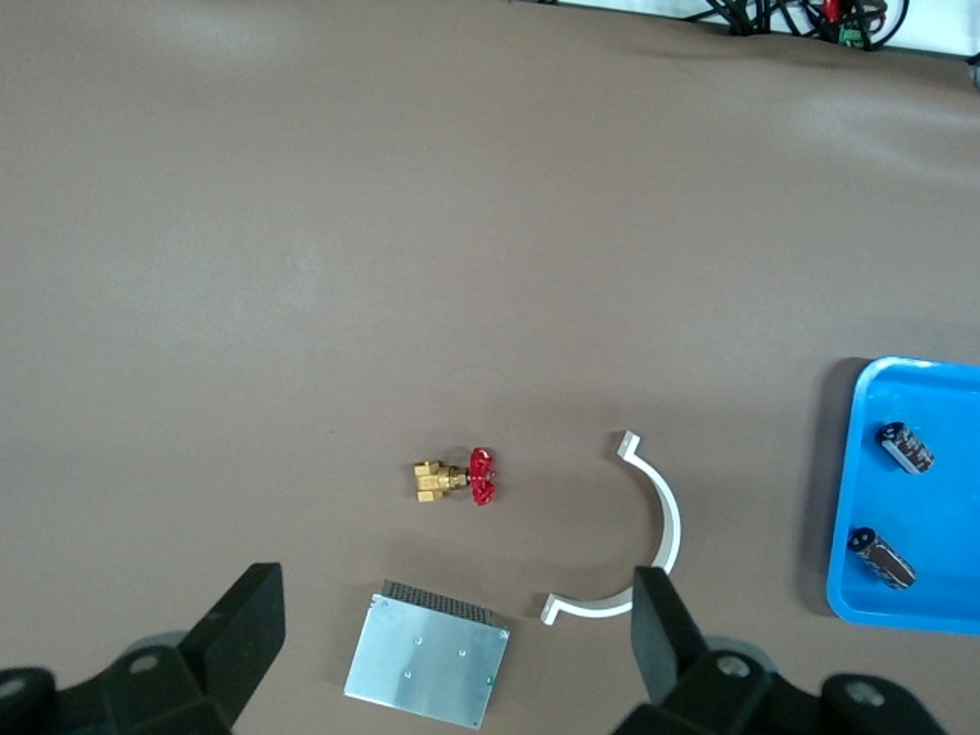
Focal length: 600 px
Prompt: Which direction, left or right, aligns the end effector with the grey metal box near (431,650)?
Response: left

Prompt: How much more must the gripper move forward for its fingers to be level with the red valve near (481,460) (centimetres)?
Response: approximately 36.7 centimetres

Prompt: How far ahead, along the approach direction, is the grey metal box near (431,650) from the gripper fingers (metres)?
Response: approximately 0.354 metres

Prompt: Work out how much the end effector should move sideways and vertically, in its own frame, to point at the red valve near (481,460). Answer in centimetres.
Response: left by 0.2 centimetres, down by 4.7 centimetres

